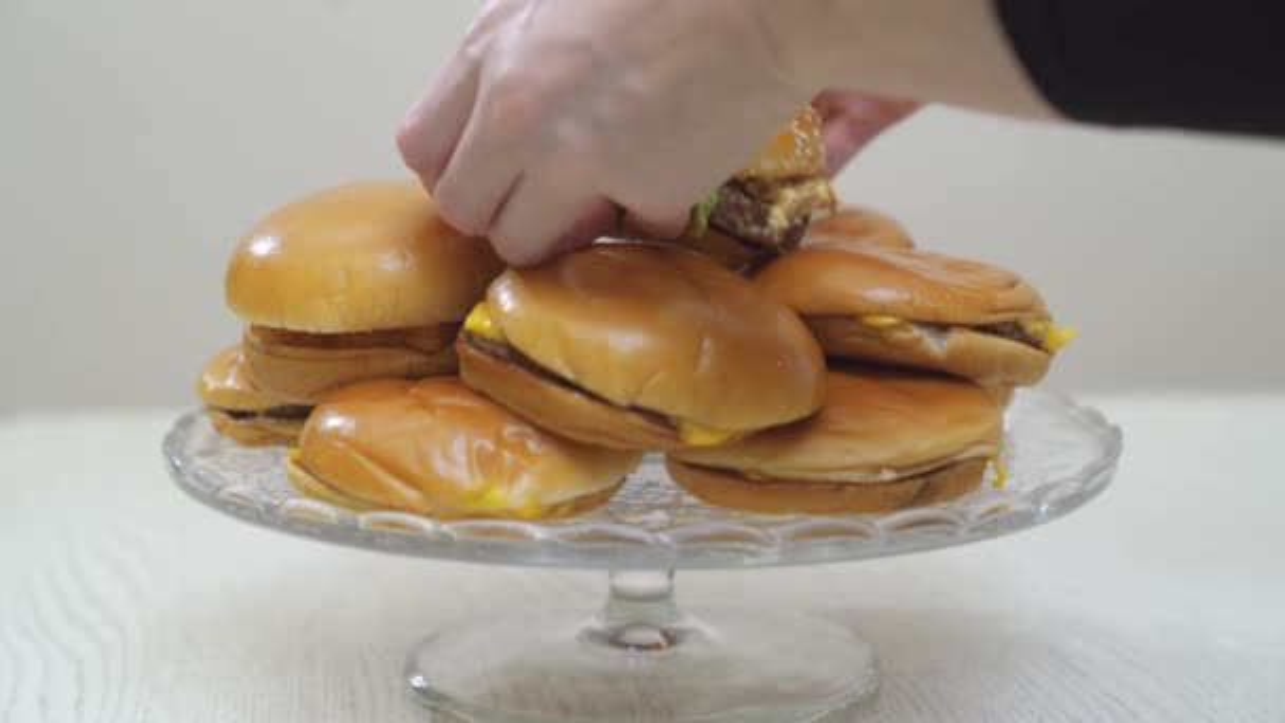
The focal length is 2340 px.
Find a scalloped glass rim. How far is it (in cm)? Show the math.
Position in the image: (671, 516)
Edges: (197, 499), (1110, 474)
Apparent span = sqrt((1110 - 197)^2 + (499 - 474)^2) = 913 px
Real span ≈ 27.1 cm
Depth = focal length * real span / apparent span = 2340 * 27.1 / 913 = 69.5 cm
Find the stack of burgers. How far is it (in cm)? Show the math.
Position in the image: (624, 354)
Edges: (212, 360), (1049, 360)
Apparent span = 1049 - 212 = 837 px
Real span ≈ 26.1 cm
Depth = focal length * real span / apparent span = 2340 * 26.1 / 837 = 73.0 cm
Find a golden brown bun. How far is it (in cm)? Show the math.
Position in the image: (451, 453)
Edges: (303, 436), (620, 478)
Apparent span = sqrt((620 - 303)^2 + (478 - 436)^2) = 320 px
Real span ≈ 9.6 cm
Depth = focal length * real span / apparent span = 2340 * 9.6 / 320 = 70.2 cm
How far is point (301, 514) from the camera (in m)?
0.69
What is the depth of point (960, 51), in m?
0.59
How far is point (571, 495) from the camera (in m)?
0.70
